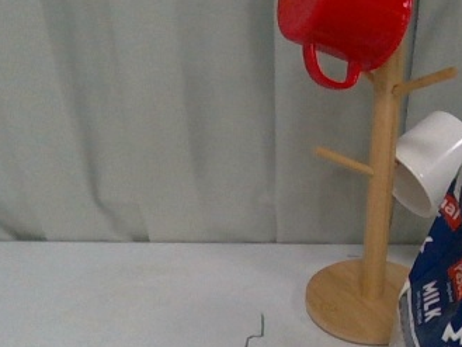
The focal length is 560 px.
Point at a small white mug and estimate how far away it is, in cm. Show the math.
Pixel: (433, 149)
Endpoints: (398, 200), (461, 121)
Apparent size = √((461 - 398)² + (200 - 121)²) = 101 px
True size ≈ 8.8 cm
Depth = focal length × true size / apparent size = 560 × 8.8 / 101 = 48.8 cm
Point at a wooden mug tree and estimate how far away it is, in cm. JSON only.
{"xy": [351, 294], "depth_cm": 53.0}
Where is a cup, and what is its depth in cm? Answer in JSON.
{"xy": [346, 3], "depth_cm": 35.0}
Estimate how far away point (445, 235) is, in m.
0.355
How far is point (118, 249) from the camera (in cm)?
63.1
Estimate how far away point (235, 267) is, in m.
0.601
